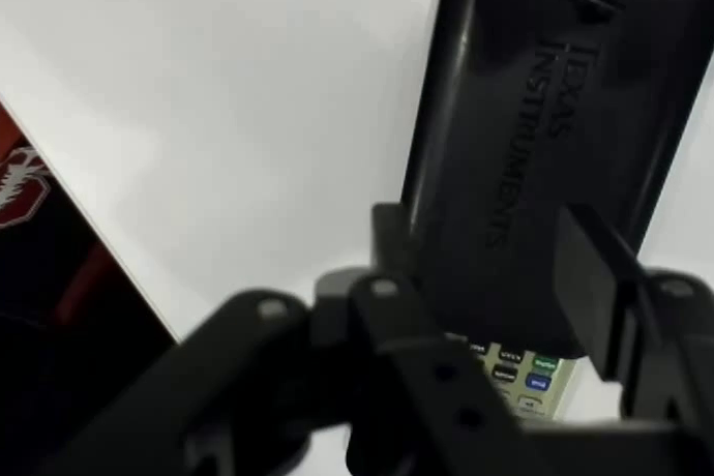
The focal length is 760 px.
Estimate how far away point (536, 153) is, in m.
0.27
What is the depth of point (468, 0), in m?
0.24
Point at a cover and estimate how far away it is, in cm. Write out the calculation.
Pixel: (563, 85)
Edge pixels: (431, 38), (695, 97)
Size in the image = √((695 − 431)² + (97 − 38)²) = 271 px
Physical size ≈ 8.7 cm
Distance from the camera = focal length × physical size ÷ size in the image = 760 × 8.7 ÷ 271 = 24.4 cm
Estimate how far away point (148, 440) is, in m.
0.09
